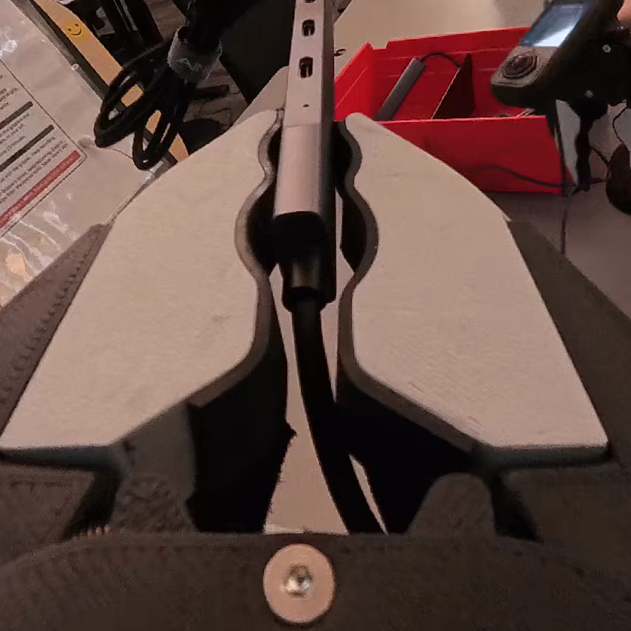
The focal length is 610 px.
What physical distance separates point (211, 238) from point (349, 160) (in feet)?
0.117

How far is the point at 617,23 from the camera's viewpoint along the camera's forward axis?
395mm

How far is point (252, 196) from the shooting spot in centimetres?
9.8

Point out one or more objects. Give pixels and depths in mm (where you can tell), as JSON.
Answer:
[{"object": "red bin", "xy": [448, 111]}, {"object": "slim grey hub", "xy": [312, 63], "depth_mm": 123}]

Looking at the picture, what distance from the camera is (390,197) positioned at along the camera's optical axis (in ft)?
0.321

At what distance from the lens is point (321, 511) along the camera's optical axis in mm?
482

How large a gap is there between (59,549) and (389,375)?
0.037 meters

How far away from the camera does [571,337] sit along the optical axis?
0.079 metres

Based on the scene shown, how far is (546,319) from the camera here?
81 millimetres

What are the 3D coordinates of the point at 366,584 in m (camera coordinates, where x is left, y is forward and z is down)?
(-0.004, 0.057, 0.021)

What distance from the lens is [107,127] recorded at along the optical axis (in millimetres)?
206

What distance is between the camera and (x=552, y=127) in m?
0.496

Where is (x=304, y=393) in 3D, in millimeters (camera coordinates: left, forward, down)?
(2, 103, 11)
